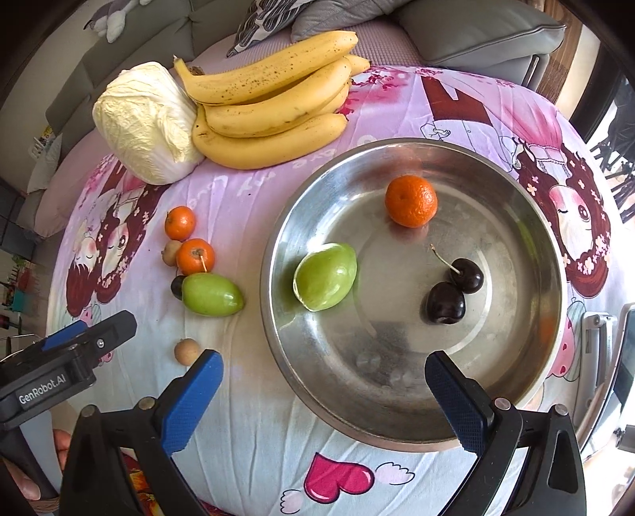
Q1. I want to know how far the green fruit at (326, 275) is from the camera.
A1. Relative to the camera, the green fruit at (326, 275) sits at a depth of 15.9 centimeters.

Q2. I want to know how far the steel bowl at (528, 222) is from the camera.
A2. Relative to the camera, the steel bowl at (528, 222) sits at a depth of 14.4 centimeters.

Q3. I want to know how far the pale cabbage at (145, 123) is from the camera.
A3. Relative to the camera, the pale cabbage at (145, 123) sits at a depth of 15.1 centimeters.

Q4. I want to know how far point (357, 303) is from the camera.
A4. Relative to the camera, point (357, 303) sits at a depth of 18.3 centimeters.

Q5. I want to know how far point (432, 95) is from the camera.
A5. Relative to the camera, point (432, 95) sits at a depth of 22.2 centimeters.

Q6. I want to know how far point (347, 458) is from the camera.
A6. Relative to the camera, point (347, 458) sits at a depth of 14.8 centimeters.

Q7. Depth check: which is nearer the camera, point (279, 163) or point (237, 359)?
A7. Comparing point (279, 163) and point (237, 359), the smaller distance from the camera belongs to point (237, 359).

